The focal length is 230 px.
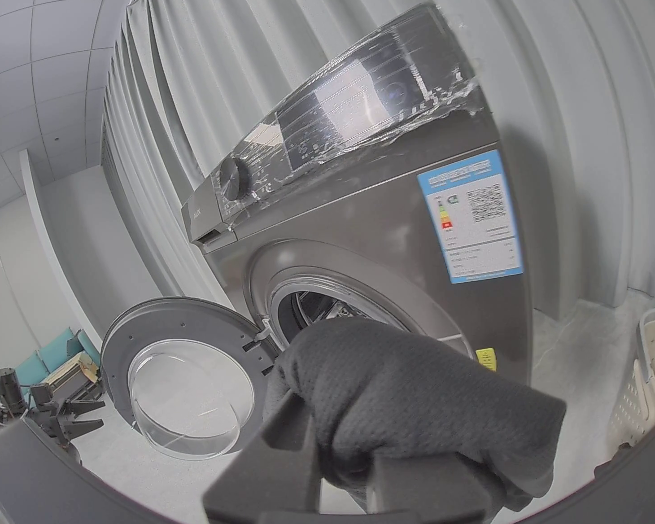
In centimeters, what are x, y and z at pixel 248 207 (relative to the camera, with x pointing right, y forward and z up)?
(-11.2, 31.4, 7.5)

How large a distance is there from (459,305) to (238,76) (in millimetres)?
1220

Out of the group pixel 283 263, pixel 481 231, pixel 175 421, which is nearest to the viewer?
pixel 481 231

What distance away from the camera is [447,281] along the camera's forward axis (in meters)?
0.213

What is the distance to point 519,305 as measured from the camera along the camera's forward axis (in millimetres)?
180

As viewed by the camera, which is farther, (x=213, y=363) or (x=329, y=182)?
(x=213, y=363)

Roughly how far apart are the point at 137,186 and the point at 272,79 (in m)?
1.792

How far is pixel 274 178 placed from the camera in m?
0.257

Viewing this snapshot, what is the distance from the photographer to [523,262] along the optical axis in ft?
0.529

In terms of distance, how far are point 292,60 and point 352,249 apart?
32.36 inches

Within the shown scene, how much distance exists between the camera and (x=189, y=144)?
1197 millimetres

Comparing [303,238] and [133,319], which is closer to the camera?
[303,238]

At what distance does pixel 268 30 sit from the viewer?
657mm

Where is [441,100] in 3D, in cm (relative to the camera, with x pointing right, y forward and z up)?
(7.9, 12.8, 11.2)

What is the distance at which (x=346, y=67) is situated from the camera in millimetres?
160

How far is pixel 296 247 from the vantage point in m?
0.323

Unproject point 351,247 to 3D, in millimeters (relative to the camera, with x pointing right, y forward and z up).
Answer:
(27, 259, 16)

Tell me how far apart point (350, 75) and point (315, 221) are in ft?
0.515

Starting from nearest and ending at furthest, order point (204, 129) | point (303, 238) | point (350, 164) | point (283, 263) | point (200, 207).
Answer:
1. point (350, 164)
2. point (303, 238)
3. point (283, 263)
4. point (200, 207)
5. point (204, 129)

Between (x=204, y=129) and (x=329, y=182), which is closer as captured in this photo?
(x=329, y=182)

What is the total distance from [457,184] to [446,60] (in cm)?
9.5

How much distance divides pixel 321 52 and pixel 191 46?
837mm

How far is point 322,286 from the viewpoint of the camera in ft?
1.071
